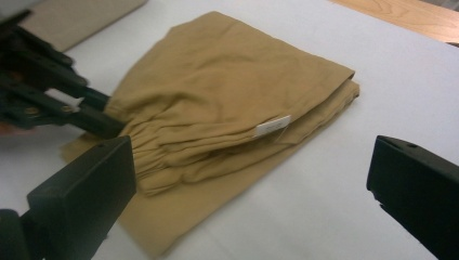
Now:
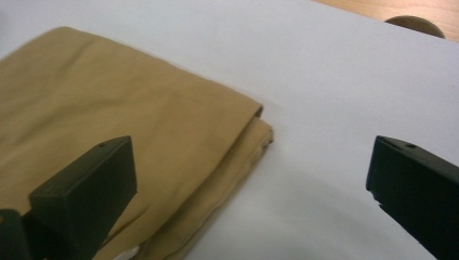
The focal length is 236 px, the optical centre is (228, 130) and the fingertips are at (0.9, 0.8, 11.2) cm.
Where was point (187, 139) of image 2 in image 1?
[305, 83]
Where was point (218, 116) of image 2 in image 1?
[325, 73]
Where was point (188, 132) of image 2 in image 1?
[305, 80]
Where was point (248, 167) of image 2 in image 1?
[343, 106]
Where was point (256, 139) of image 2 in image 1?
[350, 89]
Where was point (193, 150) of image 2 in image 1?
[310, 88]
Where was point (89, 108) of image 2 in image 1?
[236, 59]
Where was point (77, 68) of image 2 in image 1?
[228, 35]
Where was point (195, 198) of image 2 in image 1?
[310, 114]
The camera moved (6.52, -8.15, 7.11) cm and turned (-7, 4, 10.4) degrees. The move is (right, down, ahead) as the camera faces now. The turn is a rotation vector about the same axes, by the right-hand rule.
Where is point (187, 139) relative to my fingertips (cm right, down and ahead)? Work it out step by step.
Same point in image 1: (305, 83)
Lens distortion: small
With the camera's turn undone = (305, 83) rotated by (7, -4, -10.4) degrees = (277, 41)
Disparity in y = 41 - 139 = -98 px
Pixels from centre = 41 - 130 = -89 px
Depth = (focal length × move down - pixels from centre × move ahead) / disparity = (236 × (-8.15) - (-89) × 7.11) / (-98) = (-1923.4 - (-632.79)) / (-98) = -1290.61 / (-98) = 13.2 cm
Right of the camera = (x - centre x) × depth / focal length = (187 - 228) × 13.2 / 236 = -2.3 cm
Down from the camera = (y - centre y) × depth / focal length = (139 - 130) × 13.2 / 236 = 0.5 cm
Offset = (right, down, depth) - fingertips = (-2.3, 0.5, 13.2) - (0.9, 0.8, 11.2) = (-3.2, -0.3, 2.0) cm
Would the fingertips close on that exact spot? no
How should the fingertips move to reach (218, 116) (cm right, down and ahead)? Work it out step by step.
Same point in image 1: (325, 73)
Lens distortion: small
With the camera's turn undone = (325, 73) rotated by (7, -4, -10.4) degrees = (295, 28)
Disparity in y = 28 - 116 = -88 px
Pixels from centre = 28 - 130 = -102 px
Depth = (focal length × move down - pixels from centre × move ahead) / disparity = (236 × (-8.15) - (-102) × 7.11) / (-88) = (-1923.4 - (-725.22)) / (-88) = -1198.18 / (-88) = 13.6 cm
Right of the camera = (x - centre x) × depth / focal length = (218 - 228) × 13.6 / 236 = -0.6 cm
Down from the camera = (y - centre y) × depth / focal length = (116 - 130) × 13.6 / 236 = -0.8 cm
Offset = (right, down, depth) - fingertips = (-0.6, -0.8, 13.6) - (0.9, 0.8, 11.2) = (-1.5, -1.6, 2.4) cm
Would the fingertips close on that exact spot? no
